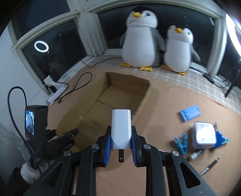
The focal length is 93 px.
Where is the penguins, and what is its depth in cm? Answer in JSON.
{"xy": [141, 39], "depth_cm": 29.3}
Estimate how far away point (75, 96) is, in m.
0.368
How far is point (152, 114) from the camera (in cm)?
25.5
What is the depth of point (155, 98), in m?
0.285
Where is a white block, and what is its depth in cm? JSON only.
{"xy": [121, 128], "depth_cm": 10.0}
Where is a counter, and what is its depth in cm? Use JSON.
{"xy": [158, 105], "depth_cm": 26.7}
